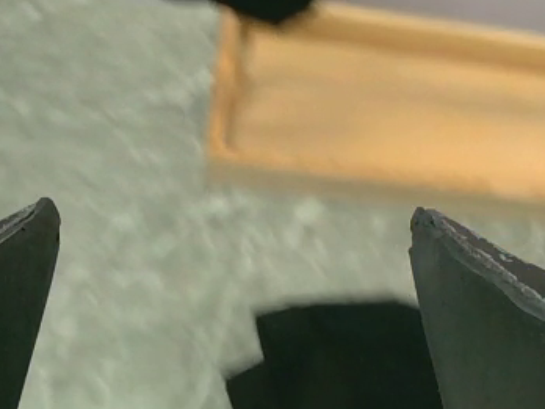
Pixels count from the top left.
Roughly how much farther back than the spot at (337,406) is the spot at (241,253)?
Compared with the spot at (337,406), the spot at (241,253) is farther from the lens by 116 mm.
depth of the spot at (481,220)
Along the camera's viewing axis, the spot at (481,220) is 651 mm out.
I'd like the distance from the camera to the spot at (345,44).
The image puts the spot at (345,44) at a depth of 740 mm.
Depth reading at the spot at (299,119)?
The spot at (299,119) is at a depth of 674 mm.
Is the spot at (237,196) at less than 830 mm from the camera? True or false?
True.
